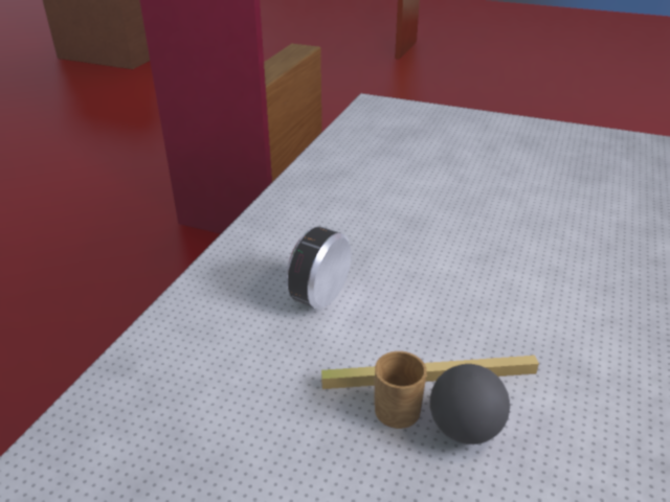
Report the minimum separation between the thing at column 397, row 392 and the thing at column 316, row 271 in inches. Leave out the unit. 4.7
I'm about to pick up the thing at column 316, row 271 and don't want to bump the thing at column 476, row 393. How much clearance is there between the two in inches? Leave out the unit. 6.4
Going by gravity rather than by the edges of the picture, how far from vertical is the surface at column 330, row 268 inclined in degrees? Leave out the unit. 0
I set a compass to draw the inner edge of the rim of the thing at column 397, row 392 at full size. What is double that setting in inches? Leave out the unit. 1.6
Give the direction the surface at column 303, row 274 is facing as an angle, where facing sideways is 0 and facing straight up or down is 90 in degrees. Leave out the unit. 24
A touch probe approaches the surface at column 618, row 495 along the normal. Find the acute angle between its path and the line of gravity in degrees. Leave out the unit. 0
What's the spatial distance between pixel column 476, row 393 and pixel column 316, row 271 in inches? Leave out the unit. 8.2
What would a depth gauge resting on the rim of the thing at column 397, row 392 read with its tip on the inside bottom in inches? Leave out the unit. 1.9
